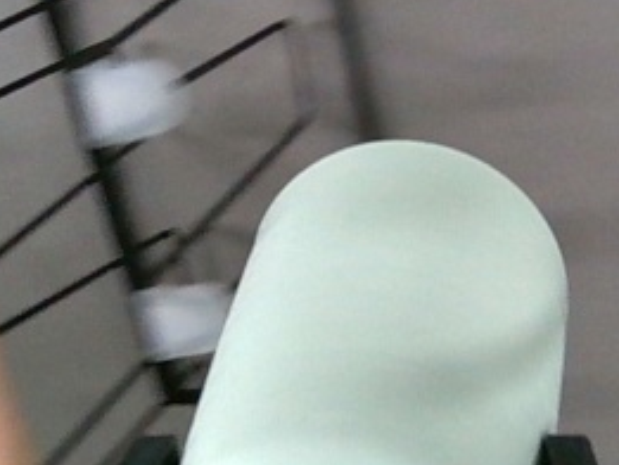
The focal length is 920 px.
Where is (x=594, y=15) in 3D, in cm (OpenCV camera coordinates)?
(10.6, -8.1, 33.0)

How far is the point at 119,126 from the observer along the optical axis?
0.238 meters

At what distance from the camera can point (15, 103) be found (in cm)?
42.6

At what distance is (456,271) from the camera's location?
0.153m

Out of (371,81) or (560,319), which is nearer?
(560,319)

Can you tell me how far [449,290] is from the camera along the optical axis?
0.149 metres

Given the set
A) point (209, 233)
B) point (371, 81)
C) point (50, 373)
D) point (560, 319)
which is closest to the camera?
point (560, 319)

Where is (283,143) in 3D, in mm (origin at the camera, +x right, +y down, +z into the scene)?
(-10, -38, 390)

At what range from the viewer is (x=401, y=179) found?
0.173m

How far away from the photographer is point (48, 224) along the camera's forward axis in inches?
17.62

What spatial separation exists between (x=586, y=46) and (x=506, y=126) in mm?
45

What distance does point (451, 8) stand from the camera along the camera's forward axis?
1.136 ft

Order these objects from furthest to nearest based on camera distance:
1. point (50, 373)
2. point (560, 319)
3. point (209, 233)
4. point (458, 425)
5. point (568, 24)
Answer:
1. point (50, 373)
2. point (209, 233)
3. point (568, 24)
4. point (560, 319)
5. point (458, 425)

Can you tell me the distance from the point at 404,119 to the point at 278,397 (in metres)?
0.250

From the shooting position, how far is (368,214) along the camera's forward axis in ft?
0.540

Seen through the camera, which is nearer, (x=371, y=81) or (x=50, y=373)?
(x=371, y=81)

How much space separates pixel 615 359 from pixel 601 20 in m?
0.146

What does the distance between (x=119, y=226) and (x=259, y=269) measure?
0.898ft

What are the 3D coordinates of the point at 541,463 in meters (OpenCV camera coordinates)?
(0.038, 0.037, 0.148)

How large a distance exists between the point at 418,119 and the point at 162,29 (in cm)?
11.4

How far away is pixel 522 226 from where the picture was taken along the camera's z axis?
0.561 ft

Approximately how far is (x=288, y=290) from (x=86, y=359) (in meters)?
0.339
